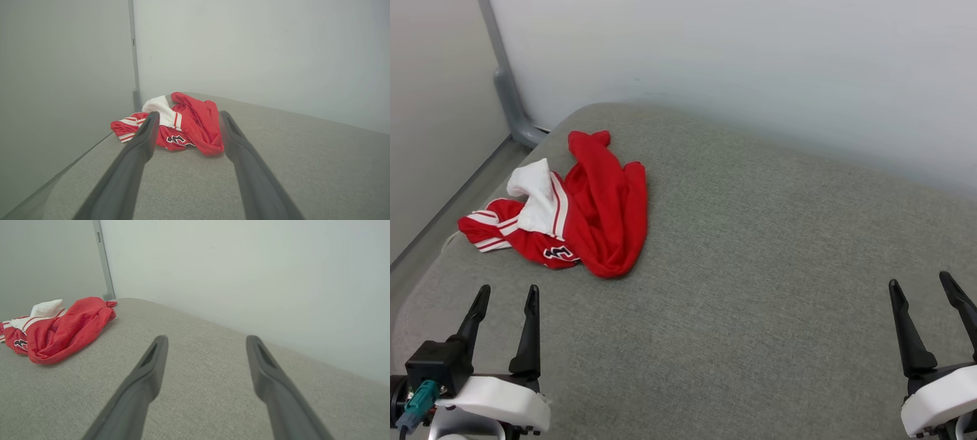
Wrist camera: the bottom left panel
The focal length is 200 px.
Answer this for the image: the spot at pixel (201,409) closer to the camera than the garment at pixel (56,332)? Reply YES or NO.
YES
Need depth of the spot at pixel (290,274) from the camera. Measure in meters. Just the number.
0.495
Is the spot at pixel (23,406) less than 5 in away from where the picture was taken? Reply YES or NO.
NO
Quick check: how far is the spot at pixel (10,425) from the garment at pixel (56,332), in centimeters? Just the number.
16.9
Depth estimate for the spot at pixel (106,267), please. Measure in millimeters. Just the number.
978
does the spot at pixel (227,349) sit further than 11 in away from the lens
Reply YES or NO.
YES
